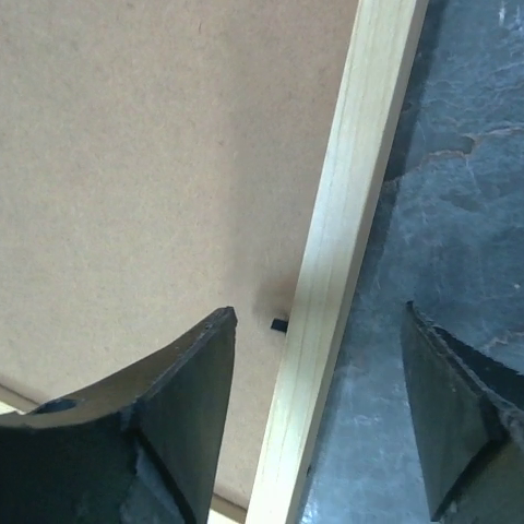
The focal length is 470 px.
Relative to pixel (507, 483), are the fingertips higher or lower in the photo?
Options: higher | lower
higher
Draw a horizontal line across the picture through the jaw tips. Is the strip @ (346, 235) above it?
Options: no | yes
yes
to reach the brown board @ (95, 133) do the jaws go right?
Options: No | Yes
No
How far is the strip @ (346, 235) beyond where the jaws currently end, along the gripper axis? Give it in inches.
0.6 inches
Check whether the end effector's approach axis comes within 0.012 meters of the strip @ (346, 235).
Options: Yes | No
No
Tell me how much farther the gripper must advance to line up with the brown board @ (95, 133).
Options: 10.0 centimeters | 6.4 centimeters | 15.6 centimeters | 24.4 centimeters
6.4 centimeters
